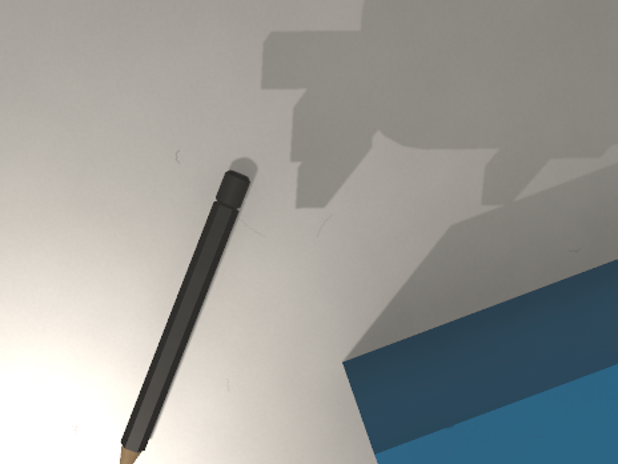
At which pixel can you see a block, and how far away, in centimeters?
(564, 427), 15.7 centimeters

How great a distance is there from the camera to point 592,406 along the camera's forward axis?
0.16 meters

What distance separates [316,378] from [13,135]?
4.04 inches

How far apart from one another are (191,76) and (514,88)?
0.09m

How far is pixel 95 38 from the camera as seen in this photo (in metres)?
0.20

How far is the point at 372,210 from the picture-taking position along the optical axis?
0.695 feet

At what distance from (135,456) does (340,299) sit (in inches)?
2.76

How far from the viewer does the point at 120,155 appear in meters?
0.21

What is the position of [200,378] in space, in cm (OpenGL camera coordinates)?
(-3.0, -4.0, -21.5)

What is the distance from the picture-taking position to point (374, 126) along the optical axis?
0.21m

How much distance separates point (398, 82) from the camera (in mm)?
208

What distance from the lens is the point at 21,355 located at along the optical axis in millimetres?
211

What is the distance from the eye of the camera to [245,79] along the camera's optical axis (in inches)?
8.08

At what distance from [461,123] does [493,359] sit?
0.07m

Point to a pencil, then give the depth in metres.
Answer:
[183, 318], 0.206 metres

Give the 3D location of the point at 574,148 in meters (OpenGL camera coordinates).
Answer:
(0.071, 0.022, -0.213)
